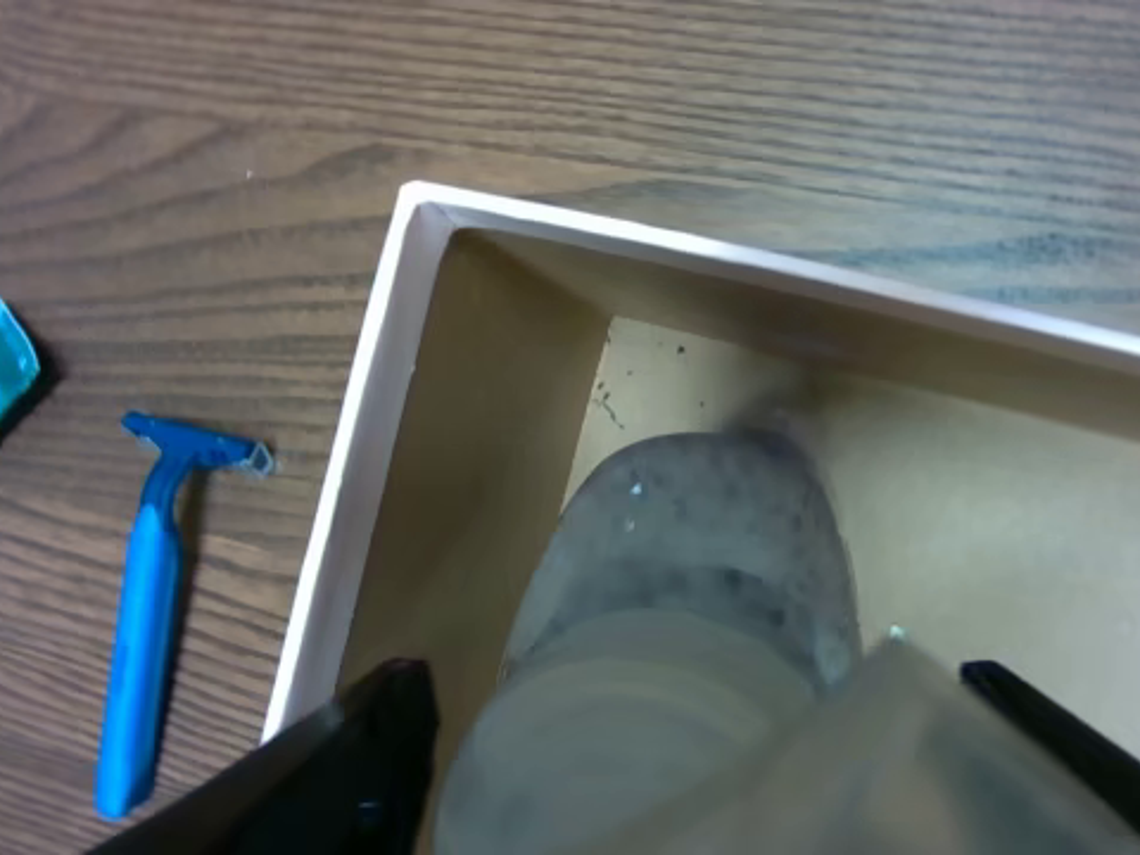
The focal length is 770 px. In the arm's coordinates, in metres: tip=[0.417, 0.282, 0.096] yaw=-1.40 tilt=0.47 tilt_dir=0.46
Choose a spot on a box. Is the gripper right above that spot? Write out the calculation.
Box: at (1138, 509)
Going straight down, the gripper lands at: (738, 569)
Gap right in the image ≈ 0.094 m
Gap up in the image ≈ 0.017 m
Image right, in the arm's axes = (cos(yaw), sin(yaw)) = (cos(-1.40), sin(-1.40)) = (0.170, -0.985)
Image up, in the arm's axes = (-sin(yaw), cos(yaw)) = (0.985, 0.170)
Move = gap right * image right + gap up * image up = 0.094 * (0.170, -0.985) + 0.017 * (0.985, 0.170) = (0.033, -0.090) m
Goal = tip + move = (0.417, 0.282) + (0.033, -0.090) = (0.450, 0.192) m
Length of the move = sqrt(0.033^2 + (-0.090)^2) = 0.096 m
Lined up (within 0.02 m)? 0.096 >= 0.02, so no
